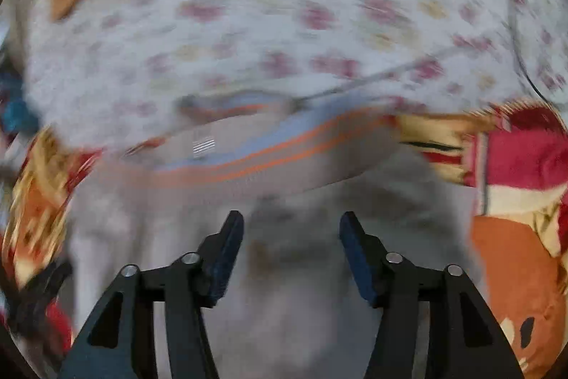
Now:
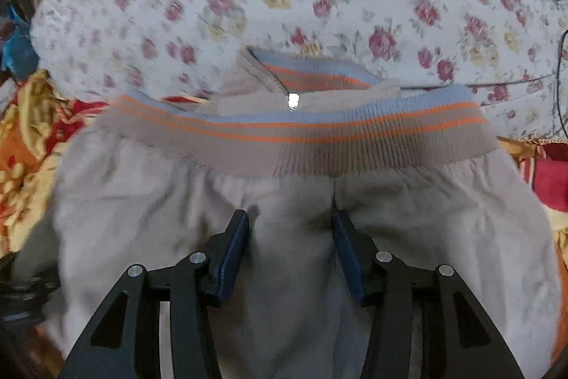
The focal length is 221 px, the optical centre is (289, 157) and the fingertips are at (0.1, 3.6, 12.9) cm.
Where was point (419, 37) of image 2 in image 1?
[317, 44]
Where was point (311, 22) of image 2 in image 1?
[225, 63]
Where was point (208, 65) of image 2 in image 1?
[163, 114]
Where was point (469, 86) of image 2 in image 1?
[386, 75]
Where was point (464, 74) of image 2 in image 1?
[376, 65]
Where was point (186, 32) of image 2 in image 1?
[141, 91]
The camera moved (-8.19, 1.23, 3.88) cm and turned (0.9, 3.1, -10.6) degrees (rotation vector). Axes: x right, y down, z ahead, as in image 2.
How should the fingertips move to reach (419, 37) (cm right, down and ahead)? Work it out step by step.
In image 1: (317, 44)
Lens distortion: too large to triangulate
Estimated depth ≈ 15.2 cm
Right of the camera ≈ 11.8 cm
Down from the camera ≈ -10.9 cm
From the fingertips = (right, down, depth) - fingertips = (11.8, -10.9, 15.2) - (0.1, 3.6, 12.9) = (11.7, -14.5, 2.3) cm
Between the fingers? no
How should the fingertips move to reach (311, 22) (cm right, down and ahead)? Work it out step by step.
In image 1: (225, 63)
Lens distortion: too large to triangulate
Estimated depth ≈ 16.8 cm
Right of the camera ≈ 2.0 cm
Down from the camera ≈ -11.9 cm
From the fingertips = (right, down, depth) - fingertips = (2.0, -11.9, 16.8) - (0.1, 3.6, 12.9) = (1.9, -15.5, 3.9) cm
Between the fingers? no
